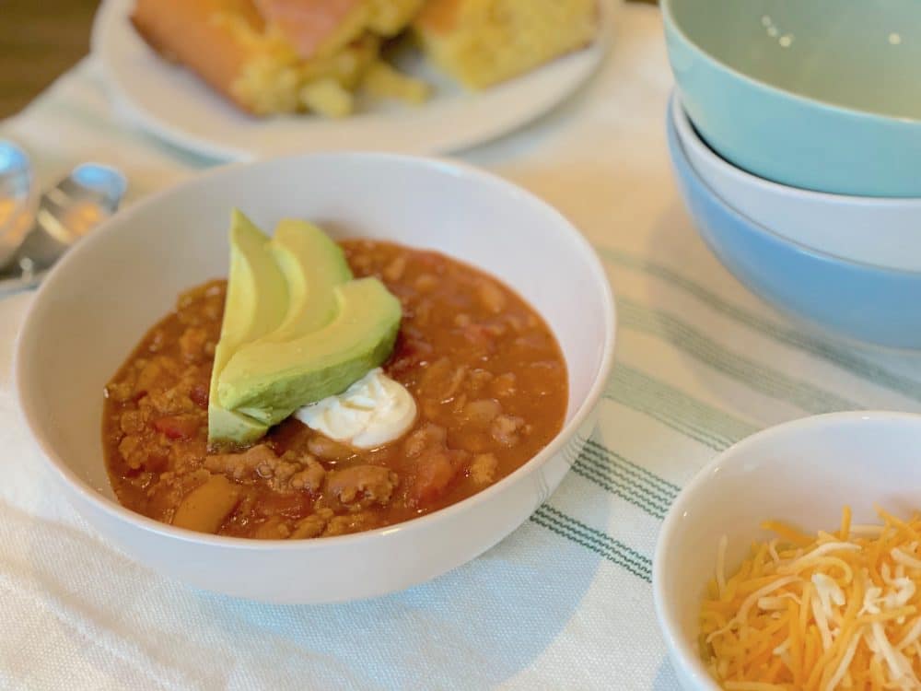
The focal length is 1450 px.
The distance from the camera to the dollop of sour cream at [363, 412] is 38 centimetres.
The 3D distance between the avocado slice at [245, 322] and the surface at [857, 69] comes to 21 centimetres.
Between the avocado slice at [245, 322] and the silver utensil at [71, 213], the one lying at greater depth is the silver utensil.
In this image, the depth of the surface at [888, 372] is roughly 41 centimetres.
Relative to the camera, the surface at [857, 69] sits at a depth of 47 centimetres.
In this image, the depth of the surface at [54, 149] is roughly 52 centimetres.
